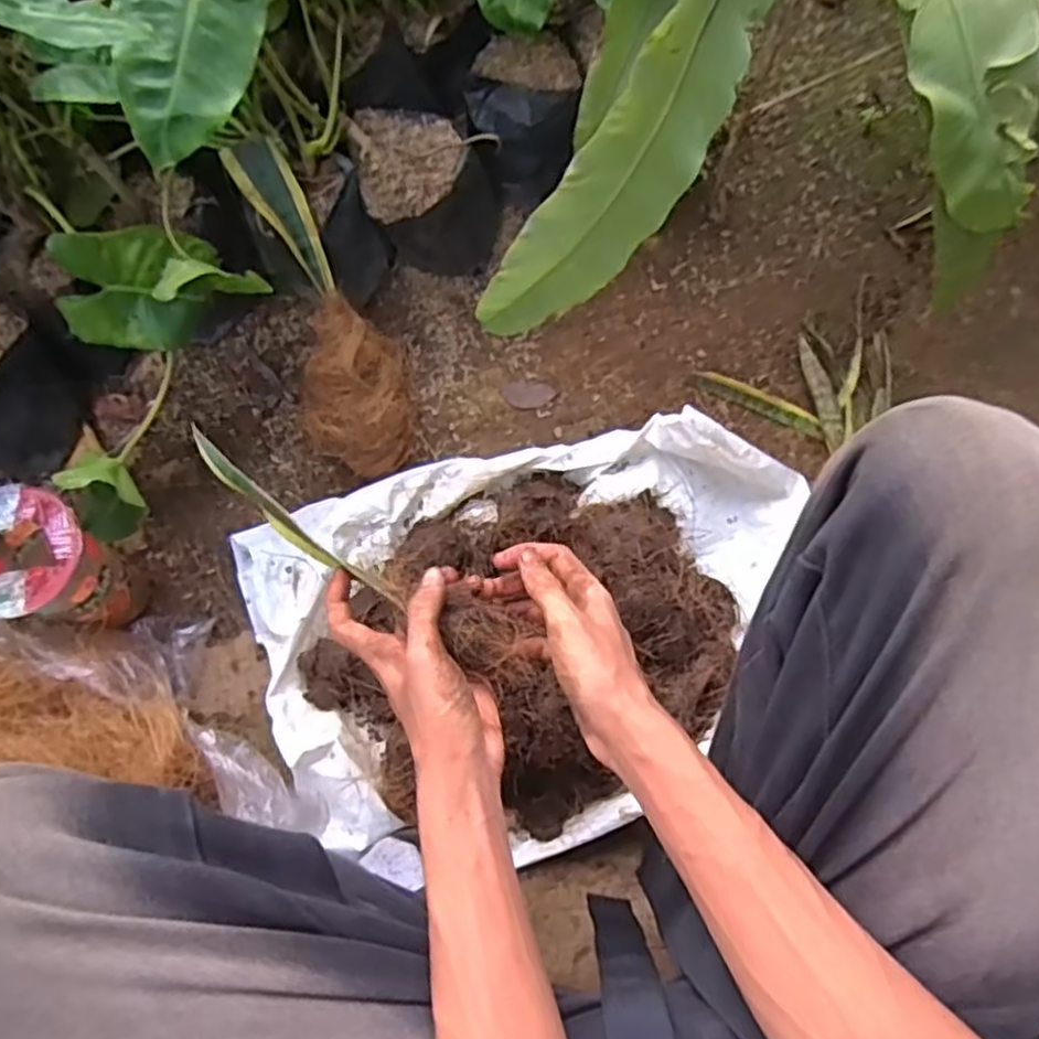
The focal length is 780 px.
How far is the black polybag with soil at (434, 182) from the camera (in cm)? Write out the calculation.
Edges: (426, 114), (427, 273)
True size ~ 14.3 cm
Size in the image = sqrt((427 - 426)**2 + (273 - 114)**2) = 159 px
Depth = focal length * true size / size in the image = 780 * 14.3 / 159 = 70.2 cm
